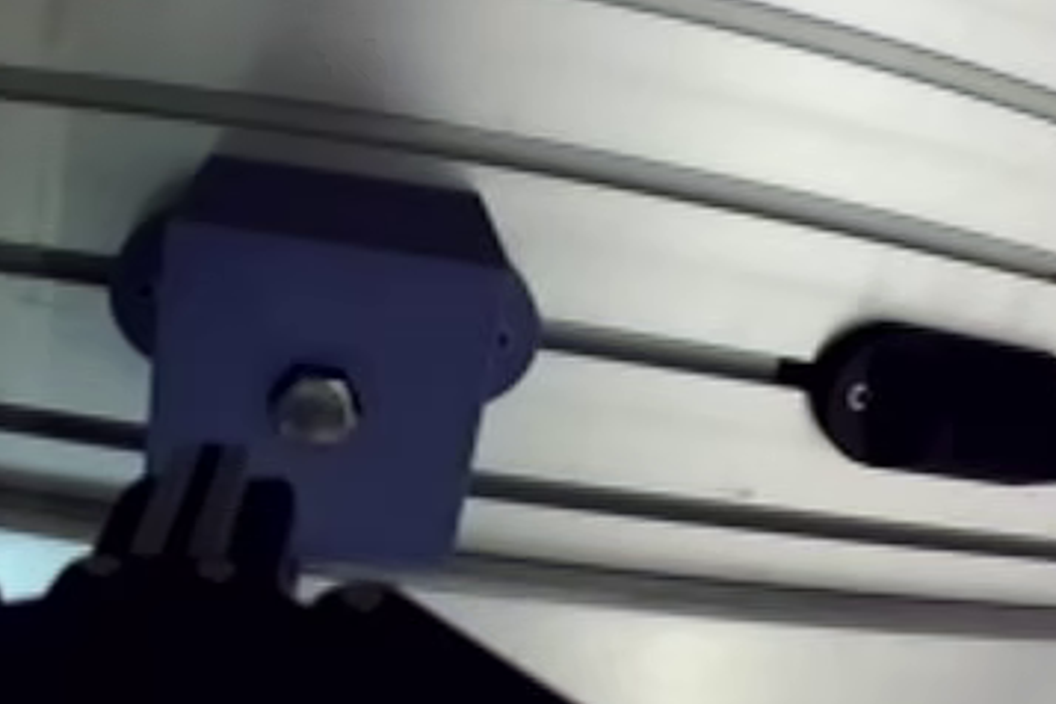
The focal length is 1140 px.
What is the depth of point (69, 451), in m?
0.329
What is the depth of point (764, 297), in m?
0.320
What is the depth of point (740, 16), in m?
0.295
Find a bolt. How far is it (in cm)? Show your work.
Location: (317, 412)
Edge pixels: (273, 406), (356, 406)
Size in the image = 356 − 273 = 83 px
Physical size ≈ 1.8 cm
Depth = focal length × physical size ÷ size in the image = 1140 × 1.8 ÷ 83 = 24.7 cm
